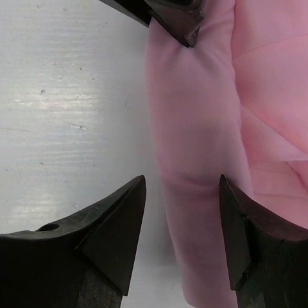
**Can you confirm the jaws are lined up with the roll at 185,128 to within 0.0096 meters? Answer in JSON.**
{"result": false}

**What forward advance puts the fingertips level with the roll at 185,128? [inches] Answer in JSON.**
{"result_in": 0.9}

